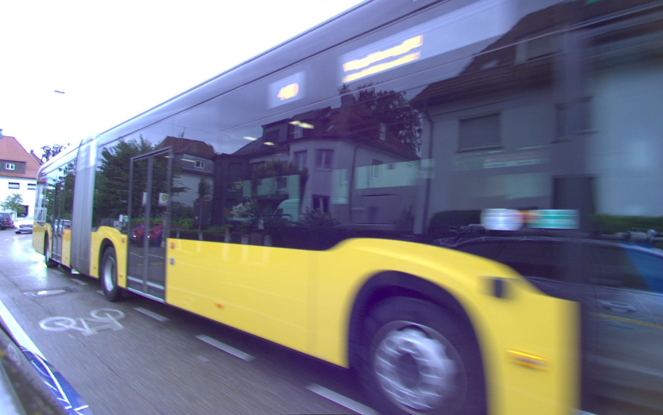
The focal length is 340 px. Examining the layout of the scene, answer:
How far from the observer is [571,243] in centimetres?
168

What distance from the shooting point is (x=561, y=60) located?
1752 millimetres

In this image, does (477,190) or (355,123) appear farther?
(355,123)

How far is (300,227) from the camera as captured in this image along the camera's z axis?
2.93m

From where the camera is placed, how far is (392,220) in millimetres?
2239

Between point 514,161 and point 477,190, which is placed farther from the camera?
point 477,190

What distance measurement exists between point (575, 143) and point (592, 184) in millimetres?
806

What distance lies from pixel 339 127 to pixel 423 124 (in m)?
1.87

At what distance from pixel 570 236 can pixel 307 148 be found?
404cm

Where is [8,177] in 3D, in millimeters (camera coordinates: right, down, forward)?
(-41799, -3631, 45305)

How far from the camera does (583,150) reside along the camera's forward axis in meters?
3.11

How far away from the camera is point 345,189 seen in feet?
8.43

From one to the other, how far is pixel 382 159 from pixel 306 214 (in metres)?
0.68

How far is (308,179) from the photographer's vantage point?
6.43 m

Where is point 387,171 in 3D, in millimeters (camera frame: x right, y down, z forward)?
(409, -228, 2294)

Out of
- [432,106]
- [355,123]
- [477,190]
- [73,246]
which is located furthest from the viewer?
[73,246]

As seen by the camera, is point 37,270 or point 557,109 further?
point 37,270

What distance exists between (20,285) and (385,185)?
9071 millimetres

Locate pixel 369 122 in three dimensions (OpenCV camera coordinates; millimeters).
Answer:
(326, -611, 2595)

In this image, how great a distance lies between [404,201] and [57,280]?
364 inches

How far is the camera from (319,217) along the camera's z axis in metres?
2.58

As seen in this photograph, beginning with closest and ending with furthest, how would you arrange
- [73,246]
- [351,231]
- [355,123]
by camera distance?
[355,123], [351,231], [73,246]

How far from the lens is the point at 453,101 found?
79.5 inches
